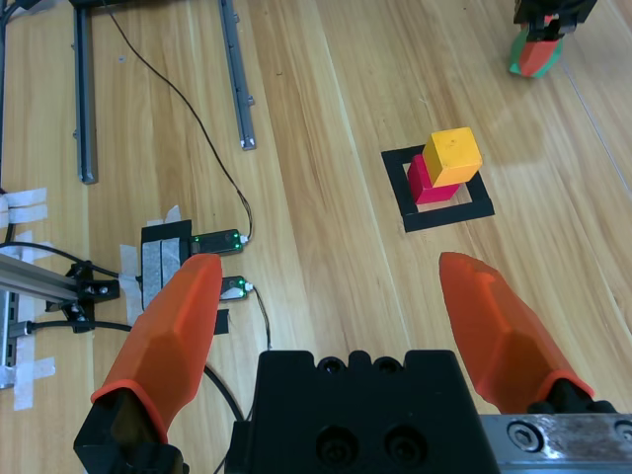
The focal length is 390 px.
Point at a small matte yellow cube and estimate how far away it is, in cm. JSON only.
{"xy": [452, 157], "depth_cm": 35.5}
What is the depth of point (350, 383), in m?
0.075
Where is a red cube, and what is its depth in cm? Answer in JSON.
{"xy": [425, 195], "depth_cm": 40.7}
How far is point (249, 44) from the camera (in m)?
0.503
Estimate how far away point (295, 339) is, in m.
0.390
